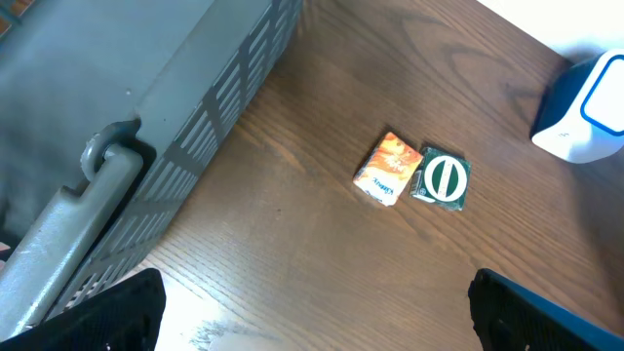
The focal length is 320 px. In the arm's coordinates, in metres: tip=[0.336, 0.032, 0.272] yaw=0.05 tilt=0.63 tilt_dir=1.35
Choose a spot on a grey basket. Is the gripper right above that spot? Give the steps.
Grey basket: at (189, 92)
Going straight down, the gripper lands at: (267, 241)
Gap right in the image: about -0.054 m
Gap up in the image: about 0.092 m
Image right, in the arm's axes = (cos(yaw), sin(yaw)) = (cos(0.05), sin(0.05)) = (0.999, 0.050)
Image up, in the arm's axes = (-sin(yaw), cos(yaw)) = (-0.050, 0.999)
Move = gap right * image right + gap up * image up = -0.054 * (0.999, 0.050) + 0.092 * (-0.050, 0.999) = (-0.059, 0.089) m
Target = tip + move = (0.336, 0.032) + (-0.059, 0.089) = (0.277, 0.121) m
Distance to move = sqrt((-0.059)^2 + 0.089^2) = 0.107 m
Lined up (within 0.02 m)? 0.107 >= 0.02, so no
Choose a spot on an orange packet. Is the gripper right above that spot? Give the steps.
Orange packet: at (384, 175)
Going straight down, the gripper lands at: (267, 241)
Gap right in the image: about 0.132 m
Gap up in the image: about 0.076 m
Image right, in the arm's axes = (cos(yaw), sin(yaw)) = (cos(0.05), sin(0.05)) = (0.999, 0.050)
Image up, in the arm's axes = (-sin(yaw), cos(yaw)) = (-0.050, 0.999)
Move = gap right * image right + gap up * image up = 0.132 * (0.999, 0.050) + 0.076 * (-0.050, 0.999) = (0.128, 0.083) m
Target = tip + move = (0.336, 0.032) + (0.128, 0.083) = (0.464, 0.115) m
Distance to move = sqrt(0.128^2 + 0.083^2) = 0.153 m
Lined up (within 0.02 m)? 0.153 >= 0.02, so no
